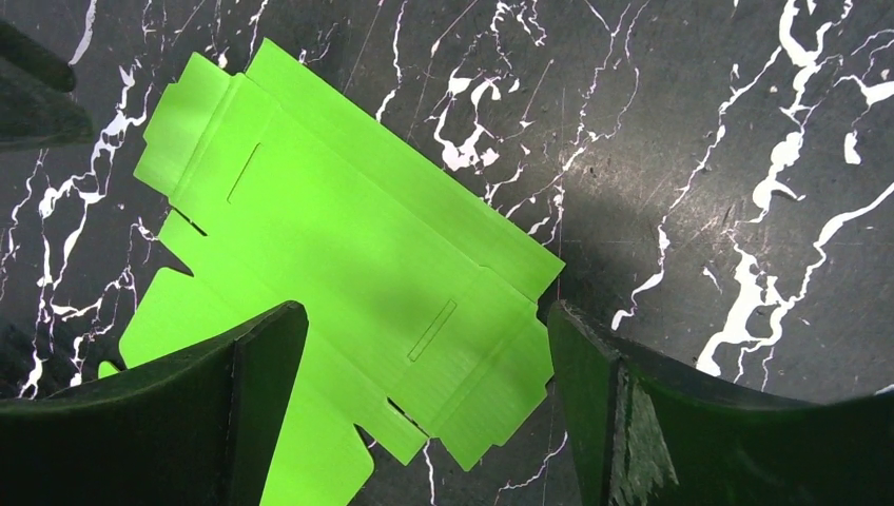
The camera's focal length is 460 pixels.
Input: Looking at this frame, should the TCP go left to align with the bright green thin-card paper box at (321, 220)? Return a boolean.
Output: true
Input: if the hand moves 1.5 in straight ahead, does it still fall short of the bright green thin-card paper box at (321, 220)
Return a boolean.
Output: true
